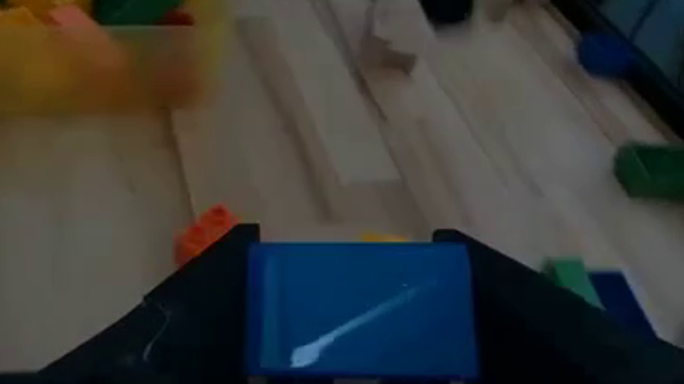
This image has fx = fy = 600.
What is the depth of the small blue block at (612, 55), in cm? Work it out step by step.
True size ≈ 4.6 cm
Edges: (577, 55), (635, 55)
Size in pixels = 635 − 577 = 58 px
Depth = focal length × true size / size in pixels = 600 × 4.6 / 58 = 47.6 cm
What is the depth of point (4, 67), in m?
0.334
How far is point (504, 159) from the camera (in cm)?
41.4
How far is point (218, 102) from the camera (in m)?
0.400
